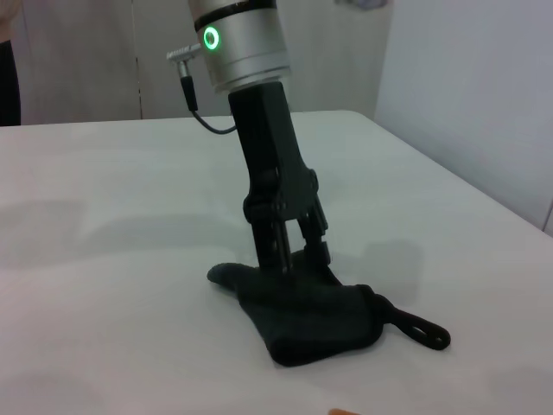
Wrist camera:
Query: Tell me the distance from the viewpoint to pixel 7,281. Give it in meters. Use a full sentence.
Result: The range from the camera to pixel 7,281 is 0.410 m.
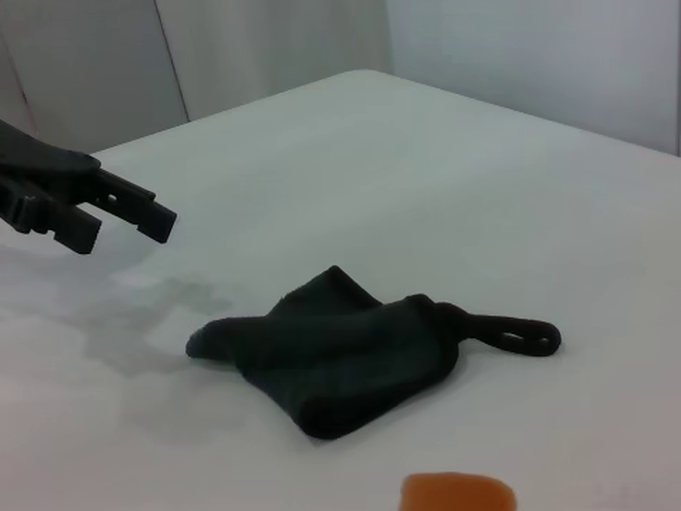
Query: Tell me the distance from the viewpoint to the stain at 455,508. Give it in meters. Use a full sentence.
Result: The range from the camera to the stain at 455,508 is 0.337 m.
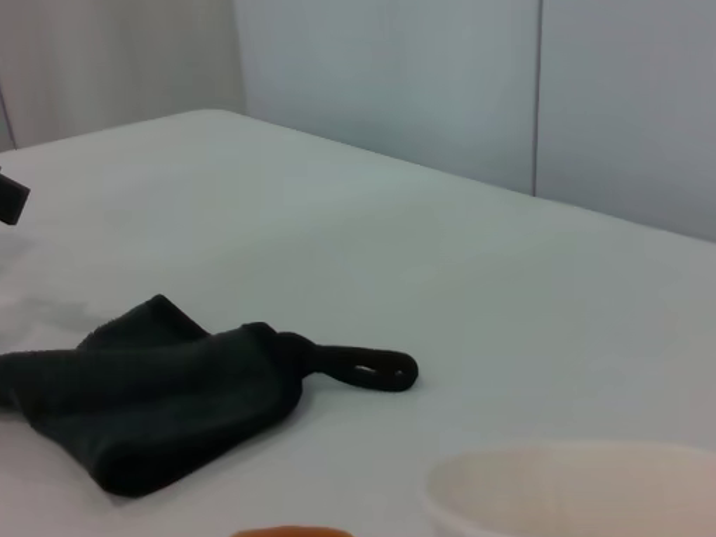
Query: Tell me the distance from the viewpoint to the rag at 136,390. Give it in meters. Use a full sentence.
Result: The range from the camera to the rag at 136,390 is 0.345 m.
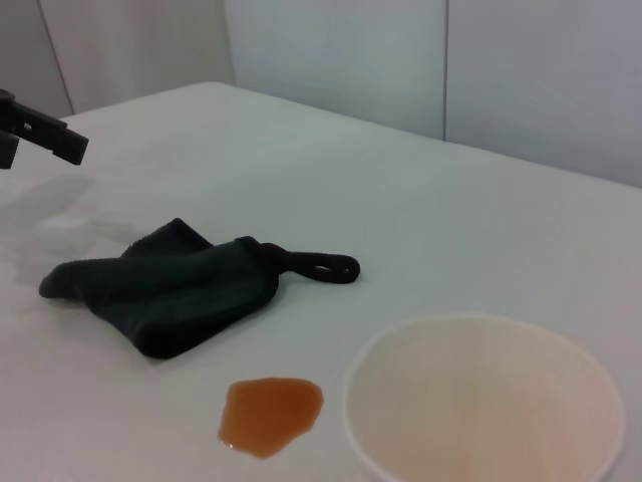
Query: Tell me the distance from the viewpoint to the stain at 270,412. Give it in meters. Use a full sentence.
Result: The range from the camera to the stain at 270,412 is 0.275 m.
